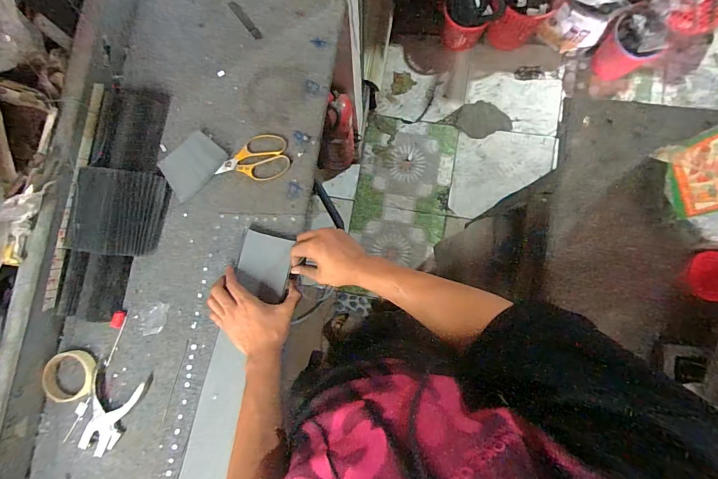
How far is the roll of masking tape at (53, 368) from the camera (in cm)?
67.9
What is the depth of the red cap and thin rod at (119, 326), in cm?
68.4
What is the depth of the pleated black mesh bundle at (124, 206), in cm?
67.2
